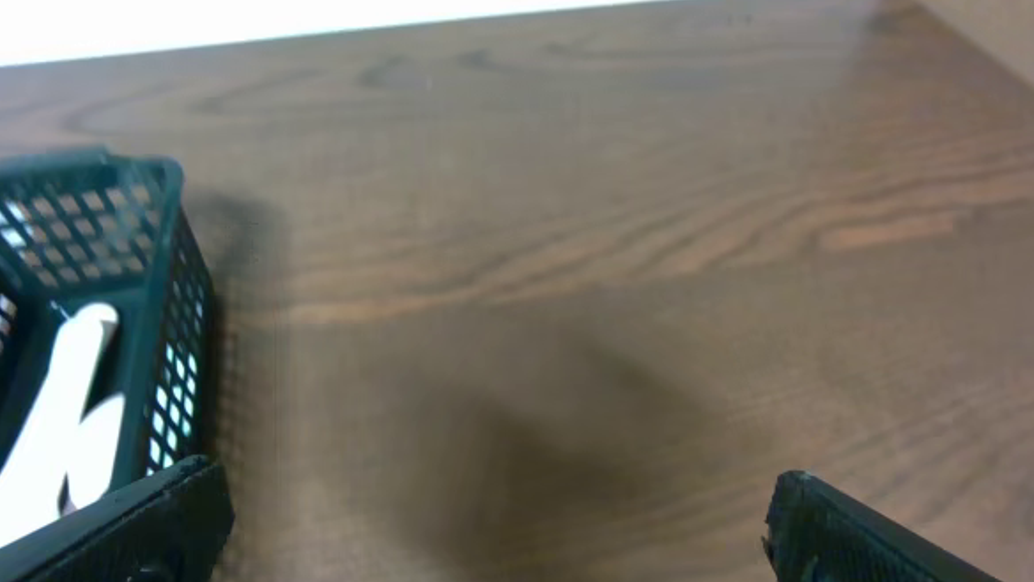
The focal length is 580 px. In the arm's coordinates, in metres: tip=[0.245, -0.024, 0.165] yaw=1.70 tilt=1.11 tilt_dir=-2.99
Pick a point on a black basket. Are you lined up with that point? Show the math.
Black basket: at (61, 234)
Spot straight below the gripper: below the picture
Offset right in the picture ~ -0.241 m
Offset up in the picture ~ 0.188 m
Picture right, in the arm's axes = (cos(yaw), sin(yaw)) = (cos(1.70), sin(1.70)) = (-0.129, 0.992)
Picture up, in the arm's axes = (-sin(yaw), cos(yaw)) = (-0.992, -0.129)
Move = offset right * picture right + offset up * picture up = -0.241 * (-0.129, 0.992) + 0.188 * (-0.992, -0.129) = (-0.155, -0.263) m
New position = tip + move = (0.245, -0.024) + (-0.155, -0.263) = (0.090, -0.287) m
Length of the move = sqrt((-0.155)**2 + (-0.263)**2) = 0.305 m
Lined up (within 0.02 m)? 0.305 >= 0.02, so no
